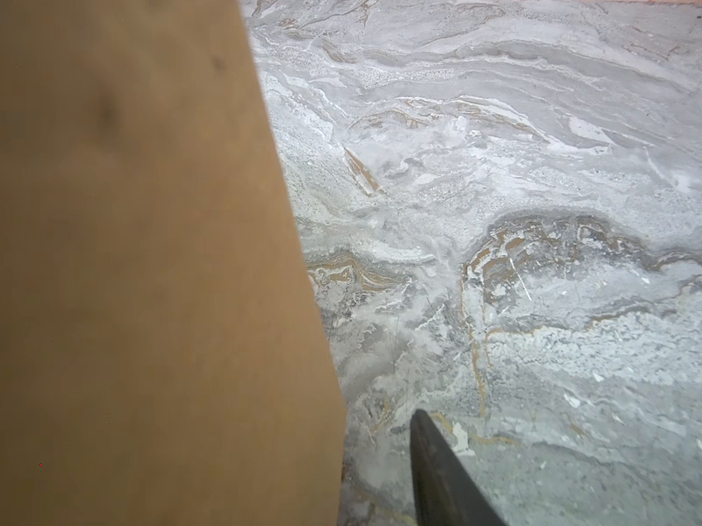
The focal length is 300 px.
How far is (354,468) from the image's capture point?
0.140 m

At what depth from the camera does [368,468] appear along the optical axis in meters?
0.139

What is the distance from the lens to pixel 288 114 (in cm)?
26.1

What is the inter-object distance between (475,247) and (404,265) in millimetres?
48

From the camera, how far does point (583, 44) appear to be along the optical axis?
0.297 meters

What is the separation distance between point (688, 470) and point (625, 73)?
0.299 metres

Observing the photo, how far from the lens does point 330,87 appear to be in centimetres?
27.7

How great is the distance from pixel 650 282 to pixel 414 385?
0.503ft

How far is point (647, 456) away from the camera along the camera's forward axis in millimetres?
140

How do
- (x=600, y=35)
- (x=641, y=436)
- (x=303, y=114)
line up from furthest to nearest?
(x=600, y=35) → (x=303, y=114) → (x=641, y=436)

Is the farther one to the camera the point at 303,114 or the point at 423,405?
the point at 303,114

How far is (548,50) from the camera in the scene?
0.293m

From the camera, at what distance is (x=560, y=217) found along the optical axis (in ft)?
0.662

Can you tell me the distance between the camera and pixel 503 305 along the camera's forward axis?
17.4 cm

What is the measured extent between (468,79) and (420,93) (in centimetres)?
5.0

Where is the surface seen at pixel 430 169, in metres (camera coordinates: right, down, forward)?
(0.060, -0.067, 0.225)

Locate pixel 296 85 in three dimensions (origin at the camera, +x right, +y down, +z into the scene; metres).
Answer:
(-0.052, -0.159, 0.280)

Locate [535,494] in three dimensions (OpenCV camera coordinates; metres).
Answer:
(0.081, 0.095, 0.134)

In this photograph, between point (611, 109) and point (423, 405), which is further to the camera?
point (611, 109)

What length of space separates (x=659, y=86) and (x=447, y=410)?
327mm

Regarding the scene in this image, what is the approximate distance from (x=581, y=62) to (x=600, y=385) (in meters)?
0.285

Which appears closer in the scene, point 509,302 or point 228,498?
point 228,498

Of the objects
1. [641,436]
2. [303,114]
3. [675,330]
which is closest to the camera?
[641,436]
